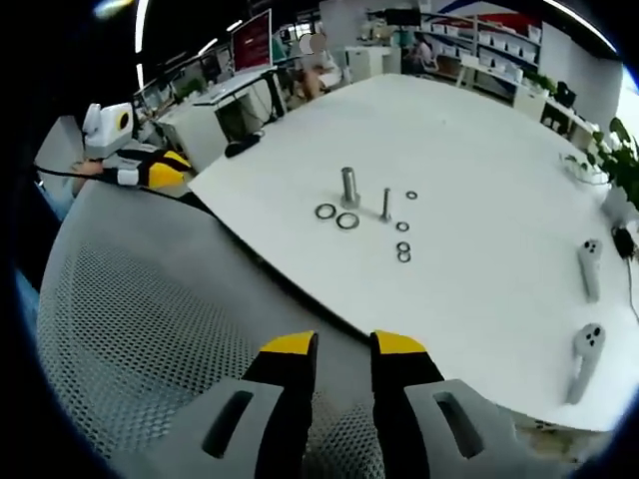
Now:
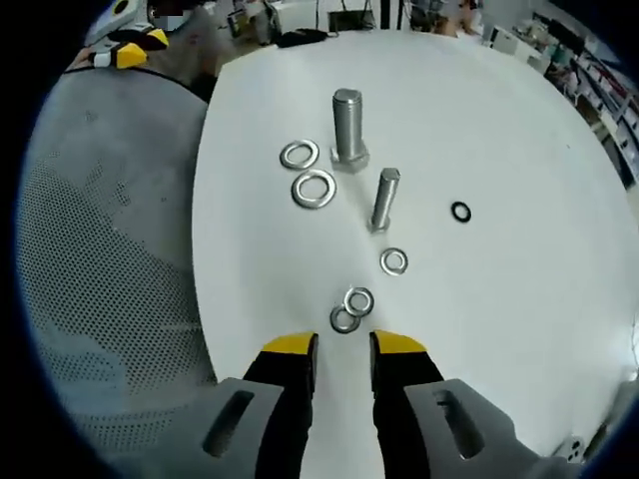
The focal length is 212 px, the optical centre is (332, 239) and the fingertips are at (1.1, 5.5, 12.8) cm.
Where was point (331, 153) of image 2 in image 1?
[340, 202]
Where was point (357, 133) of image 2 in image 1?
[354, 186]
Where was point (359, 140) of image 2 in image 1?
[354, 189]
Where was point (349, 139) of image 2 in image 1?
[351, 191]
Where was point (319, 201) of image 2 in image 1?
[354, 224]
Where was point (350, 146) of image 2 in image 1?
[352, 194]
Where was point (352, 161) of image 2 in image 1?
[355, 201]
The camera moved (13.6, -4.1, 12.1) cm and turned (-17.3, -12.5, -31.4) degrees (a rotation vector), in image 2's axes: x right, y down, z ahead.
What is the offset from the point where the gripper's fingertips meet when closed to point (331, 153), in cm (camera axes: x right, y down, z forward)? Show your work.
In image 1: (340, 202)
Lens distortion: small
With the camera's turn undone = (340, 202) rotated by (17.3, 12.5, 31.4) degrees = (429, 155)
Parallax in x = 429 − 331 = 98 px
Pixels from centre = 429 − 332 = 97 px
Depth = (focal length × move right − pixels from centre × move ahead) ÷ parallax = (212 × 13.6 − 97 × 12.1) ÷ 98 = (2883.2 − 1173.7) ÷ 98 = 1709.5 ÷ 98 = 17.4 cm
Right of the camera ≈ -0.1 cm
Down from the camera ≈ -7.5 cm
From the fingertips = (right, down, depth) − fingertips = (-0.1, -7.5, 17.4) − (1.1, 5.5, 12.8) = (-1.2, -13.0, 4.6) cm
Between the fingers? no
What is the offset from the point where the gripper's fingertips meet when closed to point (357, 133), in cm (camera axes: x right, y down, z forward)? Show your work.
In image 1: (354, 186)
Lens distortion: small
With the camera's turn undone = (354, 186) rotated by (17.3, 12.5, 31.4) degrees = (456, 145)
Parallax in x = 456 − 357 = 99 px
Pixels from centre = 456 − 332 = 124 px
Depth = (focal length × move right − pixels from centre × move ahead) ÷ parallax = (212 × 13.6 − 124 × 12.1) ÷ 99 = (2883.2 − 1500.4) ÷ 99 = 1382.8 ÷ 99 = 14.0 cm
Right of the camera ≈ 1.8 cm
Down from the camera ≈ -7.8 cm
From the fingertips = (right, down, depth) − fingertips = (1.8, -7.8, 14.0) − (1.1, 5.5, 12.8) = (0.7, -13.3, 1.2) cm
Between the fingers? no
